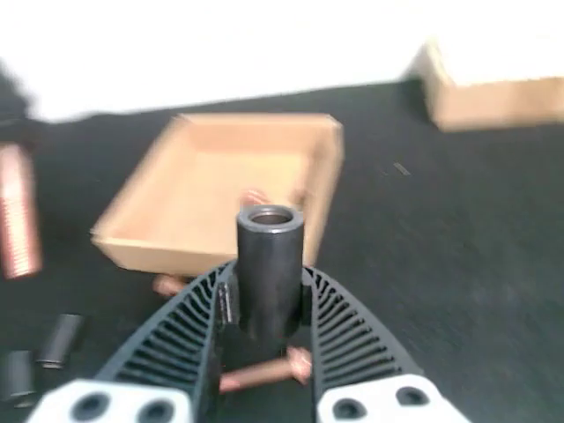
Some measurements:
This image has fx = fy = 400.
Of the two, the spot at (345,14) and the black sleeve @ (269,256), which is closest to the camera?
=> black sleeve @ (269,256)
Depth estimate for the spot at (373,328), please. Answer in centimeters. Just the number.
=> 9.8
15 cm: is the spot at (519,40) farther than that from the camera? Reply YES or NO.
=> YES
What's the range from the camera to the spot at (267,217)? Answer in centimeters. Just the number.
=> 12.5
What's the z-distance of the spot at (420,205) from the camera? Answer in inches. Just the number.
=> 12.7
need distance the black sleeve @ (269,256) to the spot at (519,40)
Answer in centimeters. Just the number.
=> 39.0
